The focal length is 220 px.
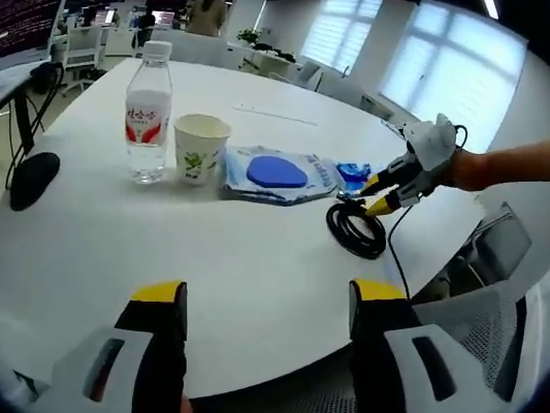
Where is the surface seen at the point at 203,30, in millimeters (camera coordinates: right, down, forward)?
(-837, -2061, 1852)

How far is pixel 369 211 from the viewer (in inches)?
13.39

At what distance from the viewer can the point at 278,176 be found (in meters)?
0.347

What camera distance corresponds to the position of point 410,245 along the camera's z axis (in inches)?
14.27

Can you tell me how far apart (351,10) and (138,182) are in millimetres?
4305

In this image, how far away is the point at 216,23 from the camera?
1.860m

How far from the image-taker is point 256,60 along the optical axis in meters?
3.283

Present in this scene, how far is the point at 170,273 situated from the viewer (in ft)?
0.606

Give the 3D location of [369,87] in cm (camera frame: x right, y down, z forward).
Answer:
(137.5, -166.2, 255.7)

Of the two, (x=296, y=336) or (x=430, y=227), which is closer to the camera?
(x=296, y=336)

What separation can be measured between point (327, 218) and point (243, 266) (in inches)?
6.32

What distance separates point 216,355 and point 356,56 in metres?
3.747

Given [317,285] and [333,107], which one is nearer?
[317,285]

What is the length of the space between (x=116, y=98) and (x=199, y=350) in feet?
1.800

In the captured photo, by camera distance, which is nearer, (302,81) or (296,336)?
(296,336)

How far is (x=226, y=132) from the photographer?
258 mm

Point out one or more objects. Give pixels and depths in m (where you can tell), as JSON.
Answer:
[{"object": "coiled black cable", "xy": [355, 230]}, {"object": "round white table", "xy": [220, 243], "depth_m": 0.233}, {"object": "water bottle", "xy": [147, 114]}, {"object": "small blue packet", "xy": [351, 173], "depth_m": 0.428}, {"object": "black mouse", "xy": [30, 167]}, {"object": "paper cup", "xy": [201, 147], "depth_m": 0.233}]

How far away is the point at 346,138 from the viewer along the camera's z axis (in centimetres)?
68.2
